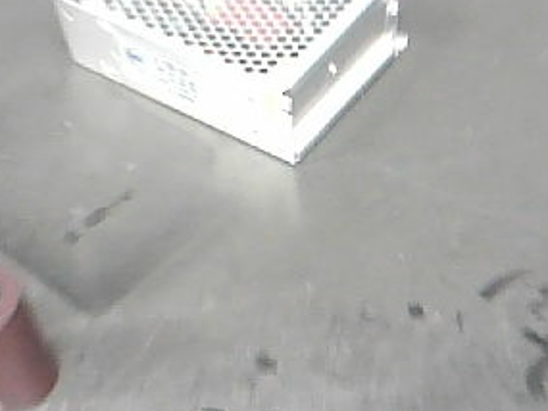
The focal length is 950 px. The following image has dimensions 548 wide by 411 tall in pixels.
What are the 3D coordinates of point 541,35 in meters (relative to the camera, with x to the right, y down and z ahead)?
(0.130, -0.083, 0.465)

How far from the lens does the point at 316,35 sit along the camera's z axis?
1.360 feet

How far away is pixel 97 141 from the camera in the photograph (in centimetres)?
43.4

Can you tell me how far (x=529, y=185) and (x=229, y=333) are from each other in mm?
143

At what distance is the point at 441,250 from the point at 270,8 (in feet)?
0.446

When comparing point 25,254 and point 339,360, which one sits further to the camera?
point 25,254

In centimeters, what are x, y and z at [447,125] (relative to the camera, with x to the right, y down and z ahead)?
(7.8, -3.6, 42.7)

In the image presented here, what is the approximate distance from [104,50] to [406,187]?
153 mm

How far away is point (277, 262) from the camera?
1.251ft

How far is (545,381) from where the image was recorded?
336mm

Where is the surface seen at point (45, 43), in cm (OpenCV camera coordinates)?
(-11.2, -7.9, 48.2)

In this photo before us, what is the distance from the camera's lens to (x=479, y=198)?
0.397 meters

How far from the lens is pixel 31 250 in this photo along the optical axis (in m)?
0.393

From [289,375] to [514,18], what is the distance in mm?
232

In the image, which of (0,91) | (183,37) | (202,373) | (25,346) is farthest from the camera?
(0,91)

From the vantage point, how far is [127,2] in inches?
17.11

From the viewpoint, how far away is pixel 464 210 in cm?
39.3

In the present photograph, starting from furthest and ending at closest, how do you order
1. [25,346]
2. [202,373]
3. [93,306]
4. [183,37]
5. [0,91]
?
[0,91] → [183,37] → [93,306] → [202,373] → [25,346]

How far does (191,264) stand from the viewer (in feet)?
1.257

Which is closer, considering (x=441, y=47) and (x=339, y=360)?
(x=339, y=360)

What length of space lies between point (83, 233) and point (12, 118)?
8.1cm

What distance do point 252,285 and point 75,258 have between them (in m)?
0.073

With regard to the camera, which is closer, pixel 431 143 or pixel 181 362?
pixel 181 362
